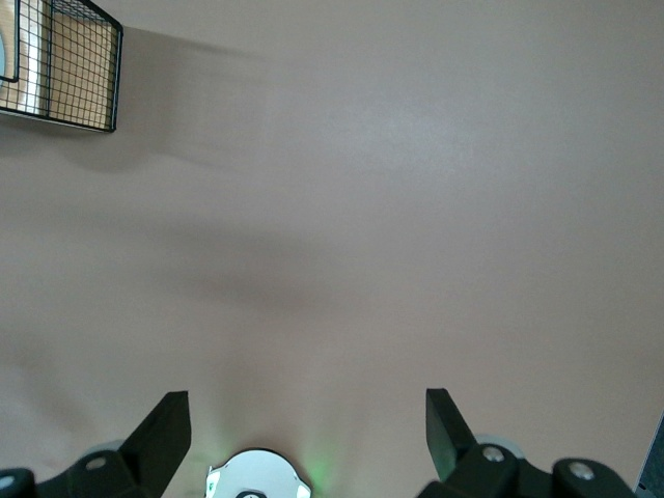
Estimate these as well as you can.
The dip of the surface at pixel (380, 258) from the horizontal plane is 0 deg.
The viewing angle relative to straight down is 10 deg.
